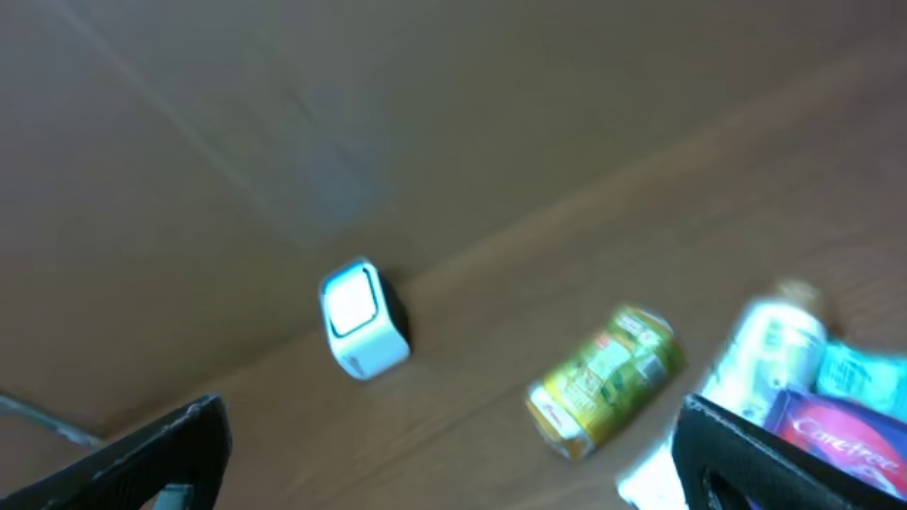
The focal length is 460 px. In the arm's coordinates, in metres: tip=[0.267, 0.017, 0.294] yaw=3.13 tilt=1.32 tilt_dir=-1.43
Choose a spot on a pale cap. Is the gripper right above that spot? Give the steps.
Pale cap: pixel (800, 295)
Spot straight below the gripper: below the picture
Error right in the picture ≈ 0.142 m
Error up in the picture ≈ 0.185 m
Picture right, in the arm's axes = (cos(yaw), sin(yaw)) = (cos(3.13), sin(3.13)) = (-1.000, 0.012)
Picture up, in the arm's axes = (-sin(yaw), cos(yaw)) = (-0.012, -1.000)
Move = error right * picture right + error up * picture up = 0.142 * (-1.000, 0.012) + 0.185 * (-0.012, -1.000) = (-0.144, -0.183) m
New position = tip + move = (0.267, 0.017) + (-0.144, -0.183) = (0.123, -0.166) m
Length of the move = sqrt((-0.144)^2 + (-0.183)^2) = 0.233 m
Lined up (within 0.02 m)? 0.233 >= 0.02, so no
